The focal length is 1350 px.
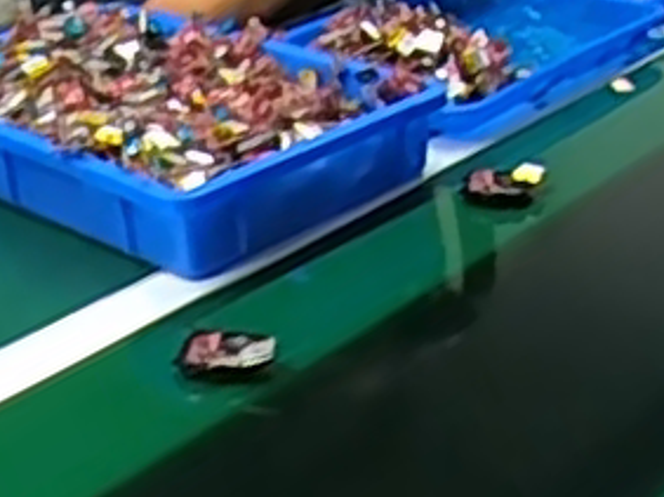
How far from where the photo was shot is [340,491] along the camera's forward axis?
96.30 inches

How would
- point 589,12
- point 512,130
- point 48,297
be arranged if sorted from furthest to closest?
point 589,12 → point 512,130 → point 48,297

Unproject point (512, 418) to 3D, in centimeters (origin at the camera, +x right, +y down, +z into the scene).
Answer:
(31.8, 29.9, 236.4)

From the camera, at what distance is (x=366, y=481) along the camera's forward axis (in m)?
2.457

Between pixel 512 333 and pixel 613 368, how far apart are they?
186 mm

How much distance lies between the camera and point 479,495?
2.433m

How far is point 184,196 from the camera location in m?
0.775

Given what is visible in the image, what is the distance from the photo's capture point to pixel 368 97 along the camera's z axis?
92.2 centimetres

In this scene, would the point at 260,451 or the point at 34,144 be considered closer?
the point at 34,144

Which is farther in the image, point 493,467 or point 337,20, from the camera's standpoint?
point 493,467

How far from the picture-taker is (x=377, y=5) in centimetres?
107.7

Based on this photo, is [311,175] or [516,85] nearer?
[311,175]

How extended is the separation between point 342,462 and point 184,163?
1.677m

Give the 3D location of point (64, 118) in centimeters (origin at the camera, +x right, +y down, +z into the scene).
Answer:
(-17.9, -8.7, 91.8)

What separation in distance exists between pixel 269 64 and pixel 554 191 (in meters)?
1.249

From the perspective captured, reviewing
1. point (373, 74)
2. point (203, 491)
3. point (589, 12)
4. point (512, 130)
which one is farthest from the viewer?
point (203, 491)

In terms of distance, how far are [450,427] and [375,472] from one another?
16.6cm

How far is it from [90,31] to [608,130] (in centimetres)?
114.2

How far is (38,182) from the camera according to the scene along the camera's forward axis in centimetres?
86.7

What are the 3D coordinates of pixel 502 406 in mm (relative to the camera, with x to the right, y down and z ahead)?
(301, 278, 2365)

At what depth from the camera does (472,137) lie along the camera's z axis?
3.304 ft

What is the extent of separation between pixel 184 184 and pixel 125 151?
0.056 meters

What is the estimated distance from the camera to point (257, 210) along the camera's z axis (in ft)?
2.659
